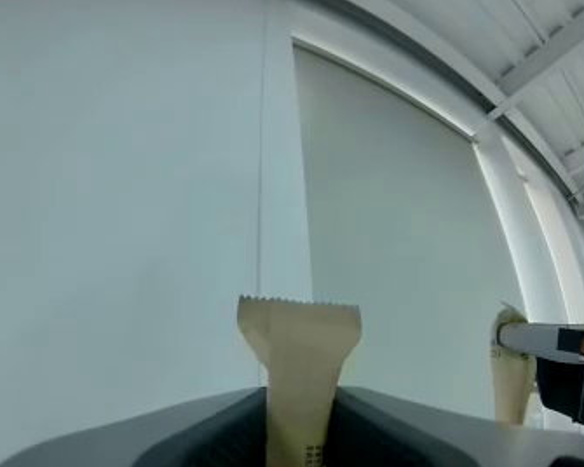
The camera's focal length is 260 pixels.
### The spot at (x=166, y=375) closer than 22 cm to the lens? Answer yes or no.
No.

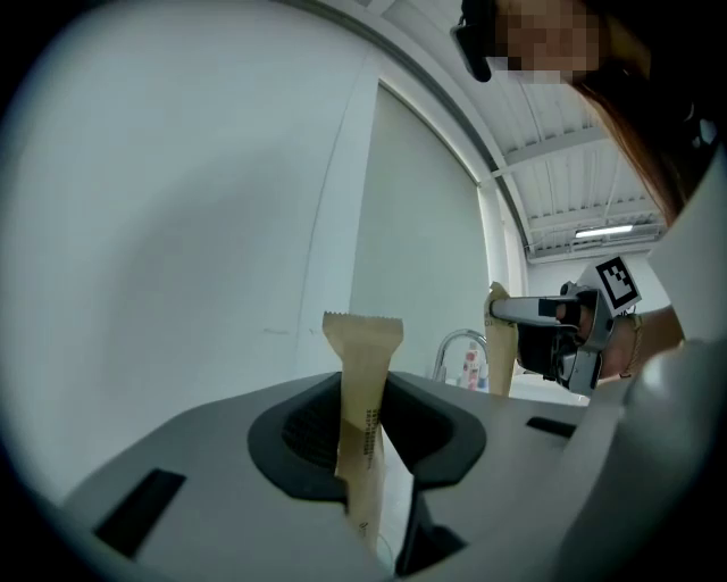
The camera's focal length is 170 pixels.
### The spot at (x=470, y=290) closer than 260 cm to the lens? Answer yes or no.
Yes.

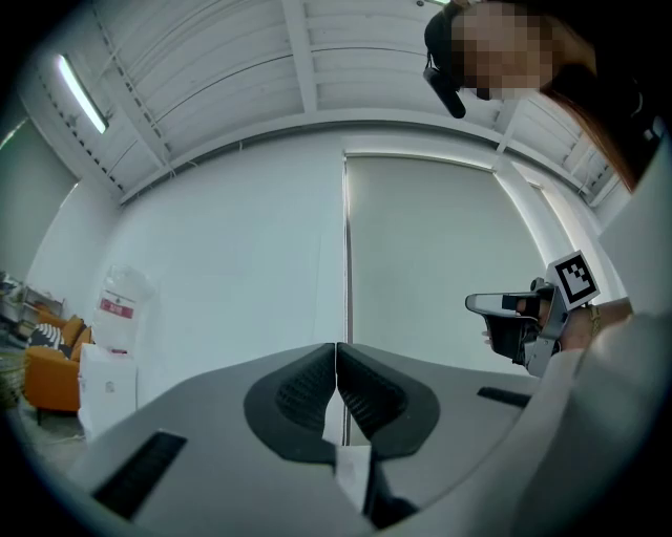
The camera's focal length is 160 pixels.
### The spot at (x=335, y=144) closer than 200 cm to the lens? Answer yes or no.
Yes.

